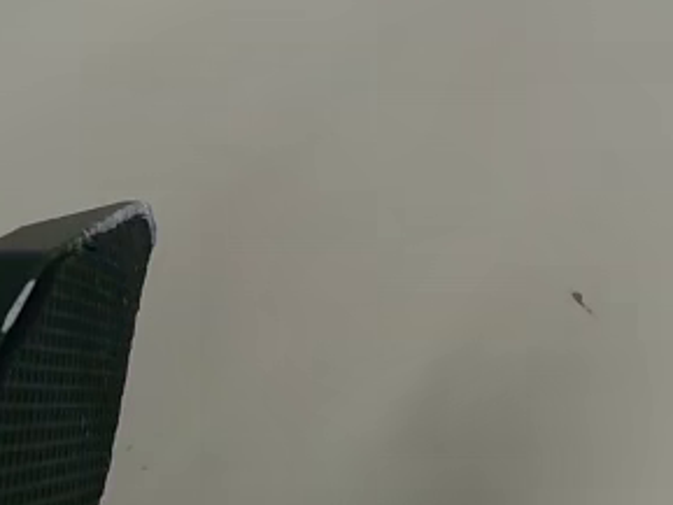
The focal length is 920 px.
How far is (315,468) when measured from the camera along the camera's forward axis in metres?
0.16

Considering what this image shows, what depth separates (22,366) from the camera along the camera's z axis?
0.07m

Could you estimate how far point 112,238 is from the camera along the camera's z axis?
0.09 meters

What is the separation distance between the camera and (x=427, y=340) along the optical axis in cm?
17.6

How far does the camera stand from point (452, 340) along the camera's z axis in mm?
177

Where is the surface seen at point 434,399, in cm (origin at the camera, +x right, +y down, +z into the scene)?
(1.8, 2.6, 16.9)

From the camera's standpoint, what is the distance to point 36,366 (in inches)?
2.84

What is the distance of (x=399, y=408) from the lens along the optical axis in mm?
167

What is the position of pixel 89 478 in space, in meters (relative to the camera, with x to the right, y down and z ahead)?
(-0.022, 0.020, 0.085)

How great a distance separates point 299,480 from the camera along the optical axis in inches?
6.18

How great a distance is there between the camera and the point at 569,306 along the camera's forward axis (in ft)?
0.60
